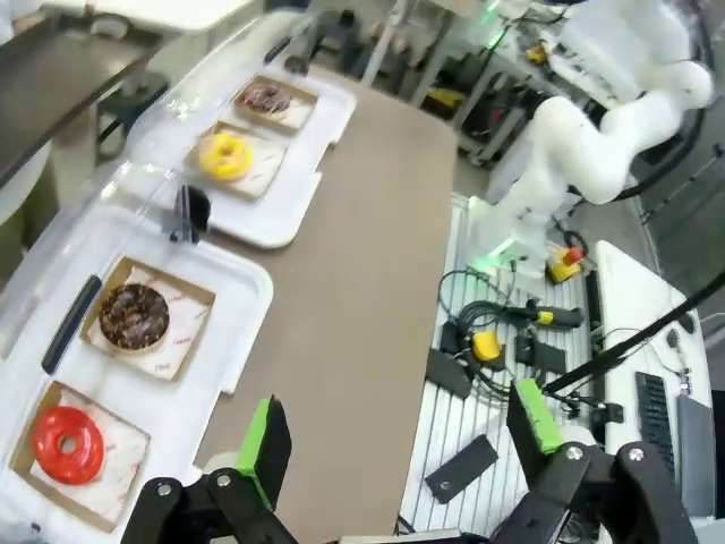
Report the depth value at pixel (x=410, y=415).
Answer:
21.5 in.
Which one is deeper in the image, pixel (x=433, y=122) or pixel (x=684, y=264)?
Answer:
Pixel (x=684, y=264) sits farther back.
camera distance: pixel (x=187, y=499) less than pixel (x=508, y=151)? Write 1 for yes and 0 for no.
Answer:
1
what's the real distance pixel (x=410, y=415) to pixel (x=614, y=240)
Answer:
Best guess: 105.2 in.
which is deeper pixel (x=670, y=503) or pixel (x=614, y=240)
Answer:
It's pixel (x=614, y=240).
